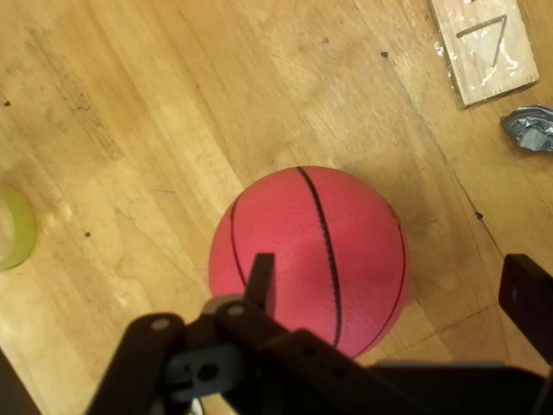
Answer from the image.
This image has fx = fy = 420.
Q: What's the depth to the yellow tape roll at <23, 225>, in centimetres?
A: 40.2 cm
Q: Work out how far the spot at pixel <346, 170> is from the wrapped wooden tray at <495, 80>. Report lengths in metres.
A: 0.126 m
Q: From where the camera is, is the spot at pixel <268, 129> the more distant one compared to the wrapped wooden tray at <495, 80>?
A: yes
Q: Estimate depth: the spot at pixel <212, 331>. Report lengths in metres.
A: 0.114 m
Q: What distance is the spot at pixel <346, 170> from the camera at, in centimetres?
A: 33.9 cm
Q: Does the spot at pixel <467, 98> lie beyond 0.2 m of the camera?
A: yes
